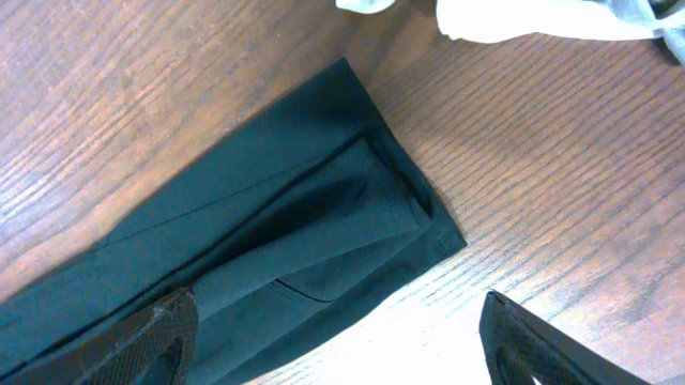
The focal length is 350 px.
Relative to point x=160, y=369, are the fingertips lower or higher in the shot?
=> Higher.
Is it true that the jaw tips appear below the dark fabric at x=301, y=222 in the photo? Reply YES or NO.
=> YES.
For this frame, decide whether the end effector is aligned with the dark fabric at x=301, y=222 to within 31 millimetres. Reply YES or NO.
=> NO.
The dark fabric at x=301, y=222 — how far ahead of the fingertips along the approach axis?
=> Around 0.11 metres.
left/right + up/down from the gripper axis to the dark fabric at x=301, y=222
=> 0.02 metres left / 0.03 metres down.
